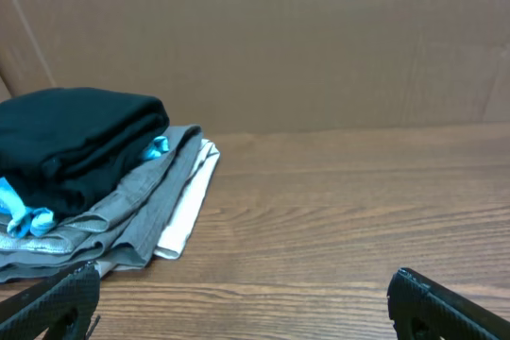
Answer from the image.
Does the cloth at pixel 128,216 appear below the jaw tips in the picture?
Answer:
no
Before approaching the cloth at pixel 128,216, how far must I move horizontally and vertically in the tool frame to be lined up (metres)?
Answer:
left: 0.123m; down: 0.112m
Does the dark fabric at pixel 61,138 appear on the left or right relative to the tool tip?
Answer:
left
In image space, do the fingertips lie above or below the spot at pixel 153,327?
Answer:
above
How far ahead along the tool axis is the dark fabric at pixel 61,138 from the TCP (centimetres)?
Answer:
22.9cm
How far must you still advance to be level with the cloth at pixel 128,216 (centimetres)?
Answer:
19.6cm
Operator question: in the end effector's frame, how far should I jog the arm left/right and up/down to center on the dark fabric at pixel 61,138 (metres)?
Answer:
left: 0.193m; down: 0.037m
